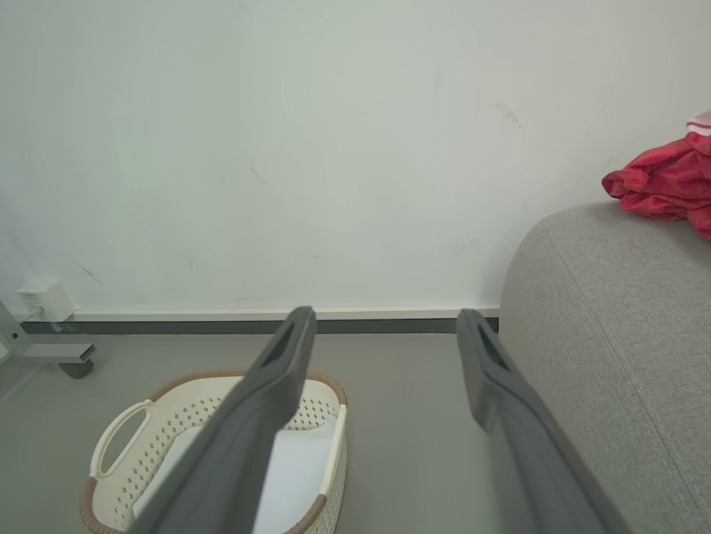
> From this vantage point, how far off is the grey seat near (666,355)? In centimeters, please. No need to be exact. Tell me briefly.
The z-distance from the camera to the grey seat near (666,355) is 22 cm.
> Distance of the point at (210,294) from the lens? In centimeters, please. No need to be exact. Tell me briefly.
The distance from the camera to the point at (210,294) is 83 cm.
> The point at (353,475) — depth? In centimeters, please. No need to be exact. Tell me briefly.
Looking through the camera, the point at (353,475) is about 53 cm away.
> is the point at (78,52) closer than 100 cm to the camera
Yes.
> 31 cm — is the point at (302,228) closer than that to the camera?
No.
